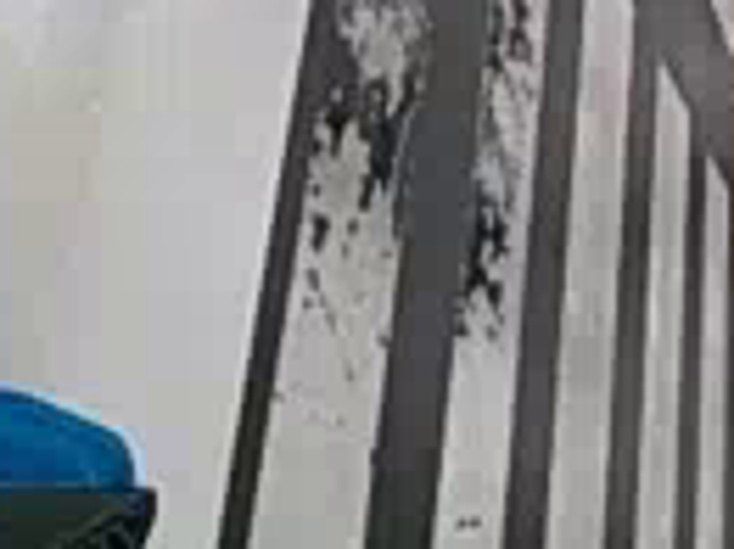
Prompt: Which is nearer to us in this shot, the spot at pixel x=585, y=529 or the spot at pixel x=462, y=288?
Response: spot at pixel x=462, y=288

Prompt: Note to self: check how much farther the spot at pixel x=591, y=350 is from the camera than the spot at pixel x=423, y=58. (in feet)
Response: 3.5

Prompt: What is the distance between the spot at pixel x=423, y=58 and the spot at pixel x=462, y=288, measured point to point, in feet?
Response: 1.8

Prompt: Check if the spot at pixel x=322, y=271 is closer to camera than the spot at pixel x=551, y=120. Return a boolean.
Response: True

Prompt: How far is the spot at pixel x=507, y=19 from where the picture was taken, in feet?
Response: 10.7

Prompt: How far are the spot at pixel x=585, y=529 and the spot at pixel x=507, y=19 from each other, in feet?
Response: 5.1

